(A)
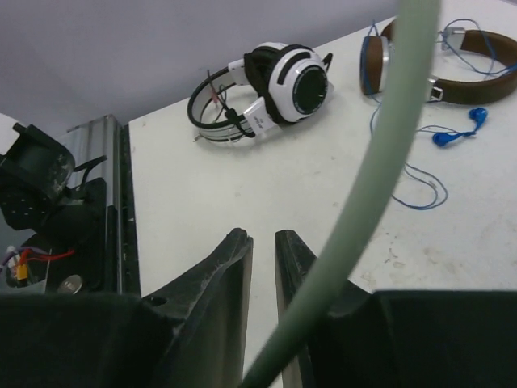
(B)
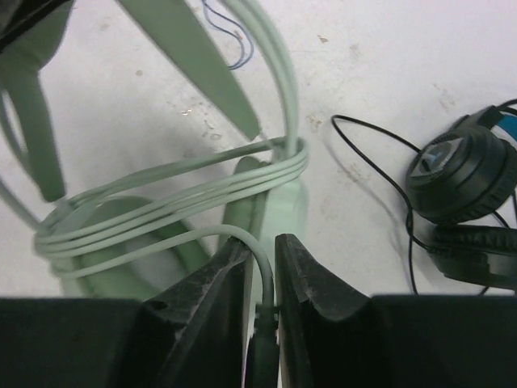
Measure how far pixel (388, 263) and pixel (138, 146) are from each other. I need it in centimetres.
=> around 29.0 cm
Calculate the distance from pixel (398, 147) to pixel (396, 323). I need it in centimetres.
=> around 38.6 cm
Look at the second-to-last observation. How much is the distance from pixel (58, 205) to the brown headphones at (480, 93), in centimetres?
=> around 53.0 cm
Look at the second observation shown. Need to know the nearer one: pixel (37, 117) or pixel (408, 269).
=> pixel (37, 117)
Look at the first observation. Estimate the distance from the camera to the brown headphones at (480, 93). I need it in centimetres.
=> around 43.3 cm
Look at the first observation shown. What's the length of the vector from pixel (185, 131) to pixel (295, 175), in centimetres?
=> around 22.8 cm
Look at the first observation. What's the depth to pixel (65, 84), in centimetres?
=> around 61.9 cm
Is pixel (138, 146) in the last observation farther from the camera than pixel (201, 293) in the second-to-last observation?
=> yep
